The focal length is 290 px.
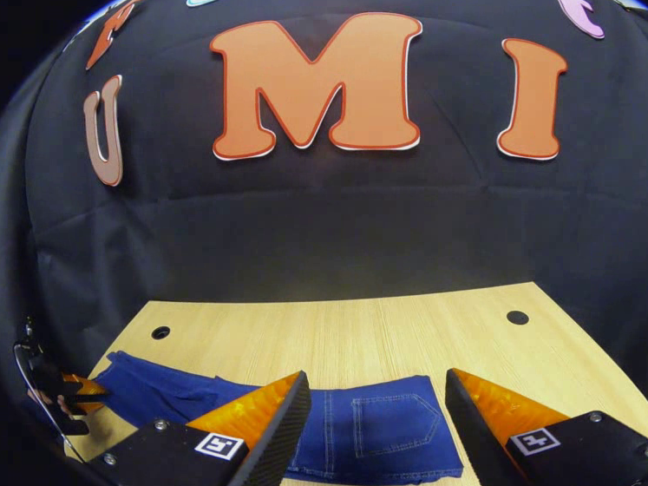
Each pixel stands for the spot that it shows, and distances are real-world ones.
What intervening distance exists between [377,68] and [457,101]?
149 millimetres

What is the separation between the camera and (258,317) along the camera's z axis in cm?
61.0

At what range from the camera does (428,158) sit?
43.5 centimetres

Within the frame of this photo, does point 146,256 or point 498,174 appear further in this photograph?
point 146,256

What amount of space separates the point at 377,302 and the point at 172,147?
590mm

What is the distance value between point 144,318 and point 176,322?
0.12m

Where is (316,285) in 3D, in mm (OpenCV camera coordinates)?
(-19, 107, 615)

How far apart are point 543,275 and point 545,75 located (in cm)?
58.0

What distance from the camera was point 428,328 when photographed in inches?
20.43

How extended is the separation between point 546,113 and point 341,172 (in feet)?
1.40

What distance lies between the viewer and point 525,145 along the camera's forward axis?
1.283 feet

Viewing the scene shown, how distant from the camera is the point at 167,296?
66.7 centimetres

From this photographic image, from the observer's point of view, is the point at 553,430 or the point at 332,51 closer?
the point at 553,430

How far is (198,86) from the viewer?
380 mm

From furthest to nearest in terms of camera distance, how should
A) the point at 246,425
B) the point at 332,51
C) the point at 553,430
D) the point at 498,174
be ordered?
1. the point at 498,174
2. the point at 332,51
3. the point at 246,425
4. the point at 553,430

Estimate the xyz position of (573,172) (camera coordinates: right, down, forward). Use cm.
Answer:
(53.1, -19.0, 39.8)

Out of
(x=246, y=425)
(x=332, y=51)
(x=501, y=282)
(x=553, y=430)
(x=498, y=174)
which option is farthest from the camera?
(x=501, y=282)

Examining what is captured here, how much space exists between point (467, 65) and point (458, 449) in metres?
0.65

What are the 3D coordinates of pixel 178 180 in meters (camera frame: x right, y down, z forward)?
(-0.295, -0.142, 0.484)

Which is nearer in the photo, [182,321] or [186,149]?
[186,149]

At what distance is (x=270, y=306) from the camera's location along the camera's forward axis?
2.123 feet

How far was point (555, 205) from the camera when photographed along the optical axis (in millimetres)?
450

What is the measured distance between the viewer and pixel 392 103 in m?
0.39
